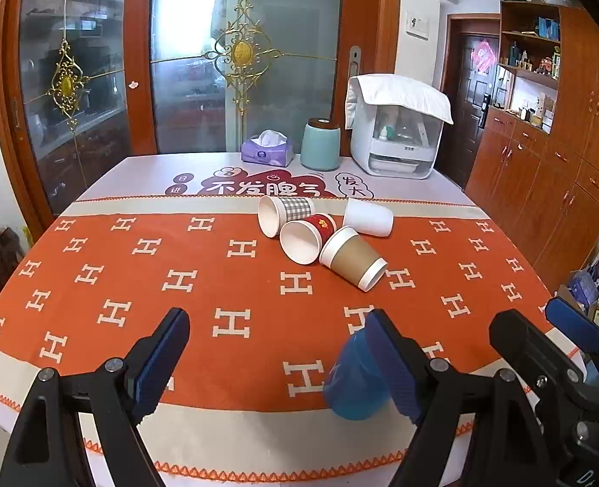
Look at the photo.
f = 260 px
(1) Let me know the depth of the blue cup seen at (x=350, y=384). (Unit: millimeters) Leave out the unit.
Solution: 207
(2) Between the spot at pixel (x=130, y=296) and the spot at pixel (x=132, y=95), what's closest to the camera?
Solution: spot at pixel (x=130, y=296)
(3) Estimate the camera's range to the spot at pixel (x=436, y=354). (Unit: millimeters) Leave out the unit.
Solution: 309
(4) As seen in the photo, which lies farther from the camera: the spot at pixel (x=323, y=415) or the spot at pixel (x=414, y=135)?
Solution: spot at pixel (x=414, y=135)
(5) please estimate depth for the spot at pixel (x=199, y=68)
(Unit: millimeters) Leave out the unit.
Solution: 656
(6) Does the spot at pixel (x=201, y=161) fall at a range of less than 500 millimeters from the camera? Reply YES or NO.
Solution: NO.
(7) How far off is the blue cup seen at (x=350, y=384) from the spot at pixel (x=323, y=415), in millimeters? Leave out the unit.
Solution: 75
